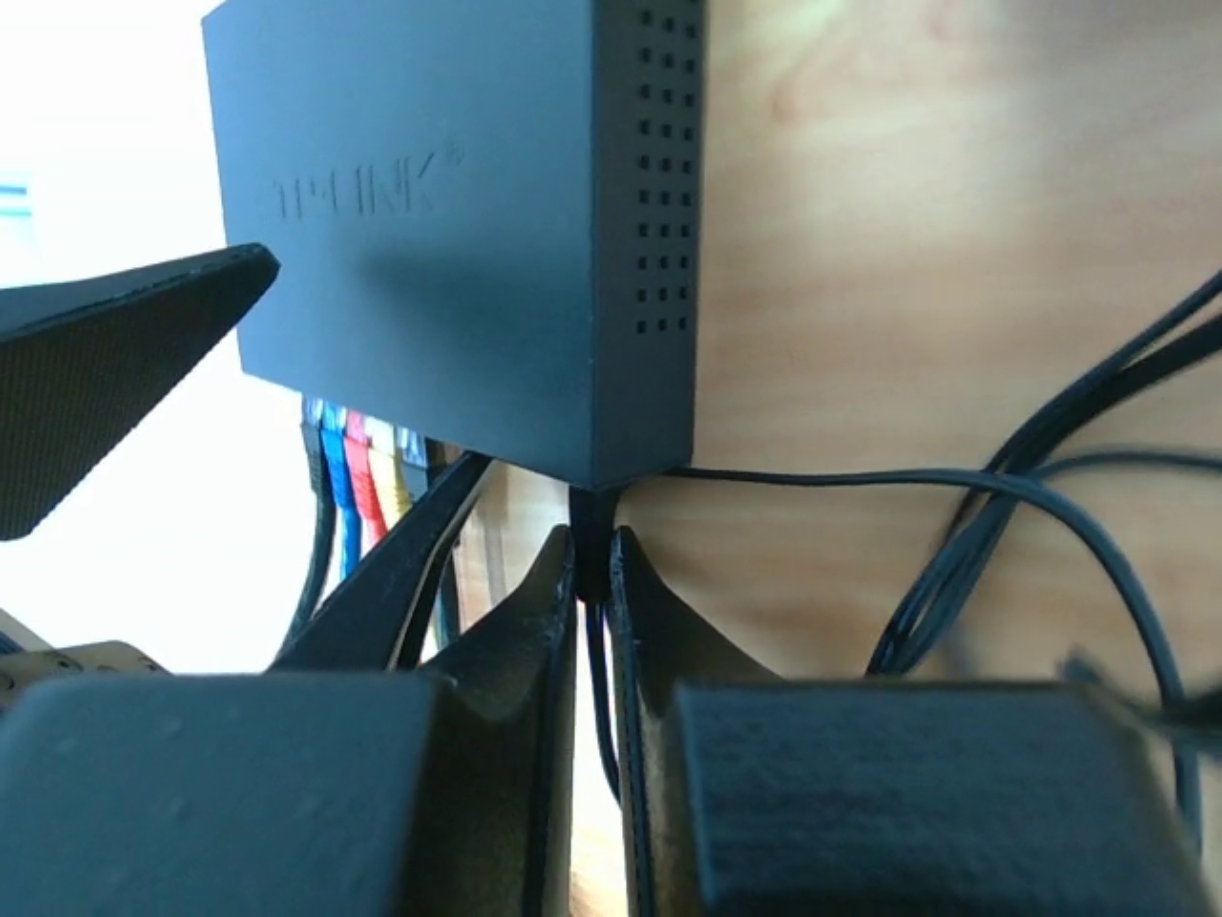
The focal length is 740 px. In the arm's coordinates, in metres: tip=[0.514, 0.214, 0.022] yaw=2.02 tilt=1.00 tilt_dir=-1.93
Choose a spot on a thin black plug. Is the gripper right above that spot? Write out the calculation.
Thin black plug: pixel (594, 512)
Where the gripper would land: (597, 556)
Error right in the image ≈ 0.008 m
Error up in the image ≈ 0.012 m
Image right, in the arm's axes = (cos(yaw), sin(yaw)) = (cos(2.02), sin(2.02)) = (-0.434, 0.901)
Image up, in the arm's axes = (-sin(yaw), cos(yaw)) = (-0.901, -0.434)
Move = error right × image right + error up × image up = 0.008 × (-0.434, 0.901) + 0.012 × (-0.901, -0.434) = (-0.014, 0.002) m
Goal = tip + move = (0.514, 0.214) + (-0.014, 0.002) = (0.500, 0.216) m
Distance to move = √((-0.014)² + 0.002²) = 0.014 m
Lined up (within 0.02 m)? 0.014 < 0.02, so yes
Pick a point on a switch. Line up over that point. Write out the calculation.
Switch: pixel (442, 213)
Where the gripper would land: (597, 556)
Error right in the image ≈ -0.014 m
Error up in the image ≈ 0.065 m
Image right, in the arm's axes = (cos(yaw), sin(yaw)) = (cos(2.02), sin(2.02)) = (-0.434, 0.901)
Image up, in the arm's axes = (-sin(yaw), cos(yaw)) = (-0.901, -0.434)
Move = error right × image right + error up × image up = -0.014 × (-0.434, 0.901) + 0.065 × (-0.901, -0.434) = (-0.052, -0.041) m
Goal = tip + move = (0.514, 0.214) + (-0.052, -0.041) = (0.462, 0.173) m
Distance to move = √((-0.052)² + (-0.041)²) = 0.066 m
Already lined up (within 0.02 m)? 0.066 ≥ 0.02, so no
